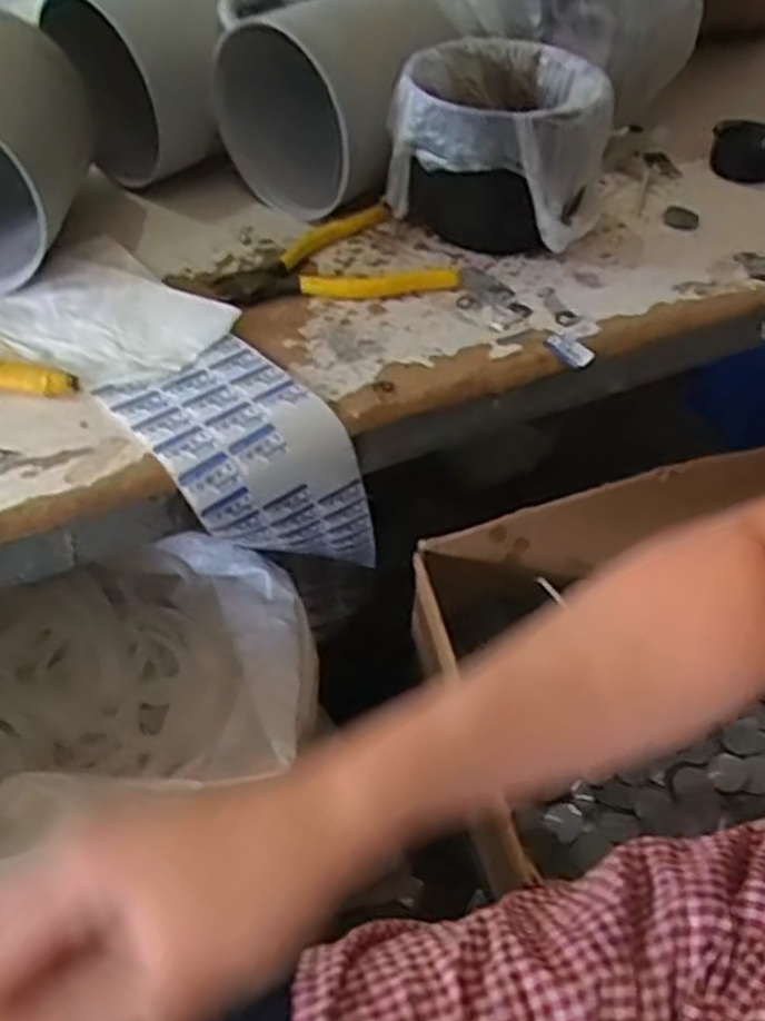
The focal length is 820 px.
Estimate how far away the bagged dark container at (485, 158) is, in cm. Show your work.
Endpoints: (389, 132), (611, 132)
Actual size ≈ 17.4 cm
Size in the image = 611 - 389 = 222 px
Distance = focal length · actual size / size in the image = 820 · 17.4 / 222 = 64.3 cm
